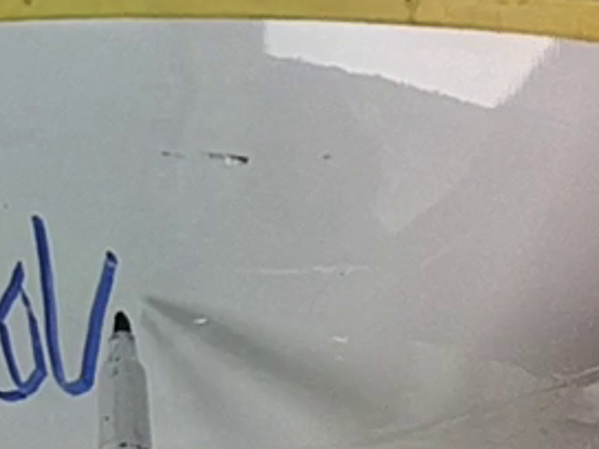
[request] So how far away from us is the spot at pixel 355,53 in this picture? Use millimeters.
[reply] 111 millimeters
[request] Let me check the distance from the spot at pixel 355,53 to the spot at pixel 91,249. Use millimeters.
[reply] 67 millimeters
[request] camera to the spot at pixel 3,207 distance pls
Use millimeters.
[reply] 151 millimeters
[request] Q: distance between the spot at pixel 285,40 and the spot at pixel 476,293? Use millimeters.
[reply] 49 millimeters
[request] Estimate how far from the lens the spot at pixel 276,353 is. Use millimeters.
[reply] 136 millimeters
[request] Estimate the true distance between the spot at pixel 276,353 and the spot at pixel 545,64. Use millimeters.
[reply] 69 millimeters
